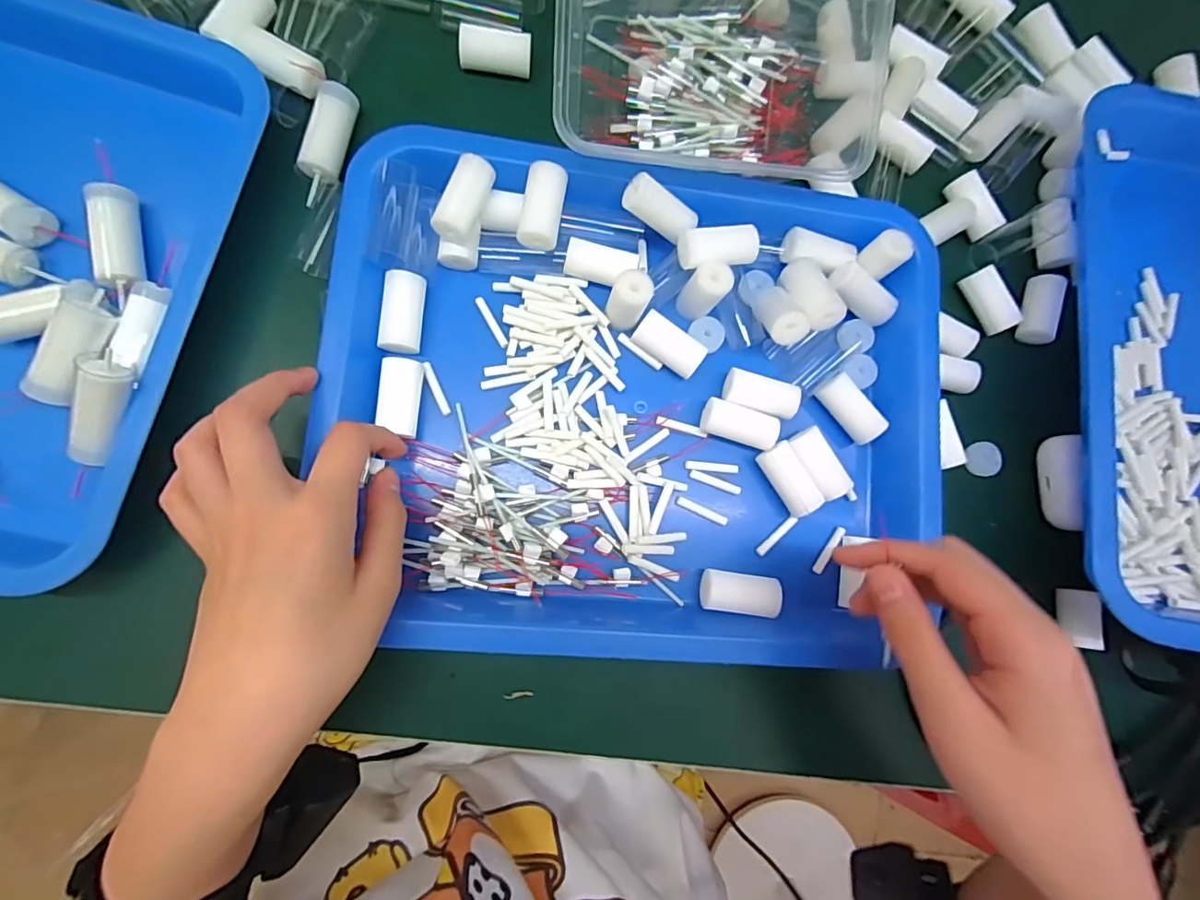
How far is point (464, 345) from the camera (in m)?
0.27
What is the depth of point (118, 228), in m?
0.26
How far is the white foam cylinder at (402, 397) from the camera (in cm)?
27.8
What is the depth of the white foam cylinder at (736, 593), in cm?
28.9
